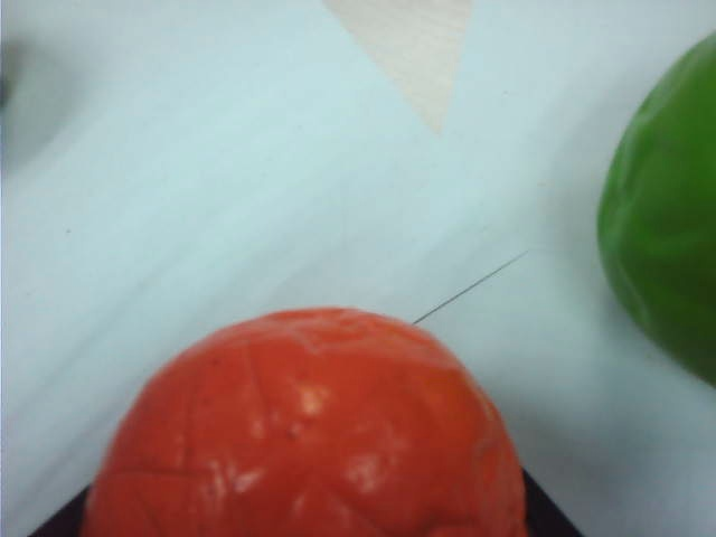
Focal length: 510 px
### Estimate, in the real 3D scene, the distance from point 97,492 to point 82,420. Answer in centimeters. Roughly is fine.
9

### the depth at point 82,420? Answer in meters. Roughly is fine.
0.16

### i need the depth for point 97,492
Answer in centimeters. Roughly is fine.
8

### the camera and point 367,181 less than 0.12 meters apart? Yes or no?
no

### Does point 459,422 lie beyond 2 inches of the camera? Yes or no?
yes

